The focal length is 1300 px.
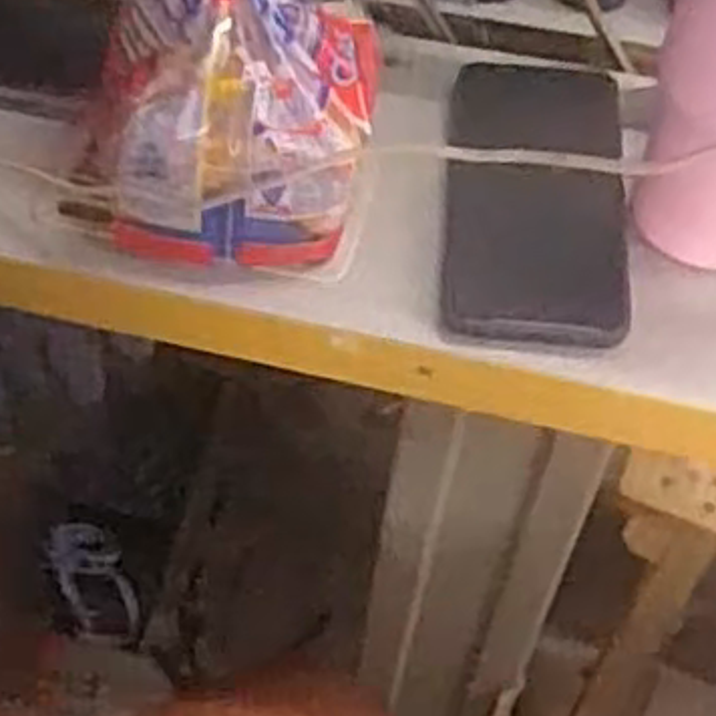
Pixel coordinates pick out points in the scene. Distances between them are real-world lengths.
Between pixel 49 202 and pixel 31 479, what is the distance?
2.295 feet

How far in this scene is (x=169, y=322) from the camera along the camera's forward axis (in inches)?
22.79

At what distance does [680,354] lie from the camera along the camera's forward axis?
56.8 cm

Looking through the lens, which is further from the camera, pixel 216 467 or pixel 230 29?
pixel 216 467

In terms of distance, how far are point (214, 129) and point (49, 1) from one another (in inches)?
7.40

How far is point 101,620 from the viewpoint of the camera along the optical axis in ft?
3.675

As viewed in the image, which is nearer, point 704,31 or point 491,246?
point 704,31

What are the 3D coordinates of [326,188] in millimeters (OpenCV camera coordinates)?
(-13, -70, 536)

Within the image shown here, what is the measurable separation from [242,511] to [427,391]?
75.1 centimetres

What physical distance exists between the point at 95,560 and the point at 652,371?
2.249ft

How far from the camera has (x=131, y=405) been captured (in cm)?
129.8

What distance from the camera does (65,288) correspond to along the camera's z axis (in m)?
0.581

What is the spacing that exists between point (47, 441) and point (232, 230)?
76.7cm

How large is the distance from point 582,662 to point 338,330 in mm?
741

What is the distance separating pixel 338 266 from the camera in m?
0.579

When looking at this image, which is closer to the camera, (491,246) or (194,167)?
(194,167)

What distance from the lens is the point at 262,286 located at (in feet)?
1.879

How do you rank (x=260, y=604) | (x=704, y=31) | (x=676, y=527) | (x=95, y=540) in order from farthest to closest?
(x=260, y=604) → (x=95, y=540) → (x=676, y=527) → (x=704, y=31)

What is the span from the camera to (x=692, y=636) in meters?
1.145

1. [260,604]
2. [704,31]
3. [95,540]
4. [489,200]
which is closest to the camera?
[704,31]

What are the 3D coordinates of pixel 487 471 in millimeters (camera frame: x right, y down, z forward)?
(82, 73, 850)

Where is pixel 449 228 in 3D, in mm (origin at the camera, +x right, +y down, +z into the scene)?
(55, -78, 788)

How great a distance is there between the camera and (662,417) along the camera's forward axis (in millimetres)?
559
